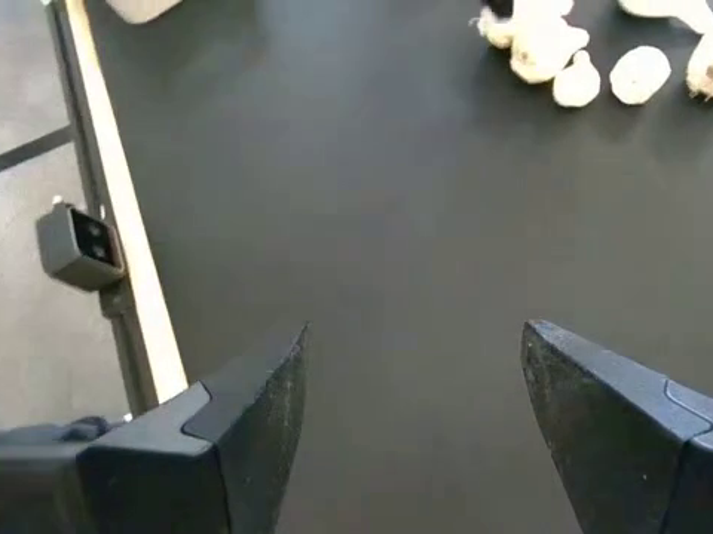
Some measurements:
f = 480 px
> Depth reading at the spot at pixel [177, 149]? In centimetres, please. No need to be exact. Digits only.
40
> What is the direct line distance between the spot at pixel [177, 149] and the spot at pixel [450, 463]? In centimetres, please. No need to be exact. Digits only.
31
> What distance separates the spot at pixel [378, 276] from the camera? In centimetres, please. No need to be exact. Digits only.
33
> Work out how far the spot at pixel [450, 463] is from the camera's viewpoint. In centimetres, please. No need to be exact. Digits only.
28
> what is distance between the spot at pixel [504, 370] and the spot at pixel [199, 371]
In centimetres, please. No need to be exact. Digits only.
20
